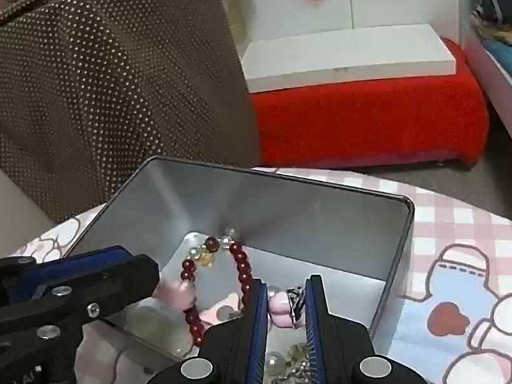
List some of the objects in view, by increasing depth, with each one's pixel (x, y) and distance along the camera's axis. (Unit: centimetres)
gray metal tray: [291, 229], 20.6 cm
red bead bracelet: [192, 316], 20.8 cm
red cloth: [418, 119], 109.8 cm

